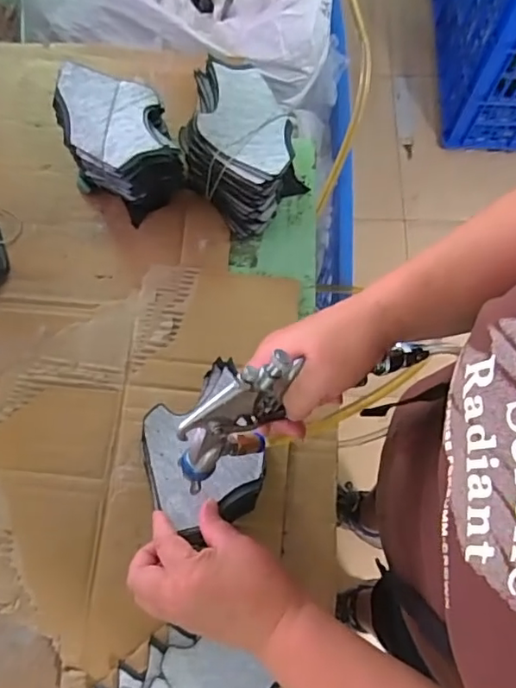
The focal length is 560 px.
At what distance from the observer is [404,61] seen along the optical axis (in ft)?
5.98

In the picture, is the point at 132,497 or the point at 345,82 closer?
the point at 132,497

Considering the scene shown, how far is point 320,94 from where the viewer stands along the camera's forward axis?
104.7 cm

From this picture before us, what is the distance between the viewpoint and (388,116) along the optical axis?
1.75 m

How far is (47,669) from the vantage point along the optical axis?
490 millimetres

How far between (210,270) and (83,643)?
411mm

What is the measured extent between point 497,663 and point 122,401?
1.431 feet

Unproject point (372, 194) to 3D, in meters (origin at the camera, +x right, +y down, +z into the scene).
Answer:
(0.301, -0.387, 1.612)

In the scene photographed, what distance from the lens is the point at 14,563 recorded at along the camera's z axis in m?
0.50

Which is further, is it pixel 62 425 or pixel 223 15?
pixel 223 15

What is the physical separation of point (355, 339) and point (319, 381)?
0.117 feet

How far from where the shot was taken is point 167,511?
1.458ft

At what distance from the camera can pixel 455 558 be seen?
269 mm

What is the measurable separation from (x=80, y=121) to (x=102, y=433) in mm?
327

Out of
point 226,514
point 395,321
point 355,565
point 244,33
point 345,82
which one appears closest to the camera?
point 395,321

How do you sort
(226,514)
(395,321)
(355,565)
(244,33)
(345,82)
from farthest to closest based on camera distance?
(355,565) → (345,82) → (244,33) → (226,514) → (395,321)

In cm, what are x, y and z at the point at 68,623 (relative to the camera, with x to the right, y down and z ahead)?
(-18.2, 27.0, 49.2)

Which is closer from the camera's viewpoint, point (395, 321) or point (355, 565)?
point (395, 321)

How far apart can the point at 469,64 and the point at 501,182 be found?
316 millimetres

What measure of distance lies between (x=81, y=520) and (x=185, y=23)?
70.4 cm

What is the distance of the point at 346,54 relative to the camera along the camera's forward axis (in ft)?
3.36

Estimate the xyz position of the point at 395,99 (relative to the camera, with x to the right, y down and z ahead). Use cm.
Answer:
(39.0, -69.3, 176.1)

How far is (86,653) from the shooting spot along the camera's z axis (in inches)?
19.11
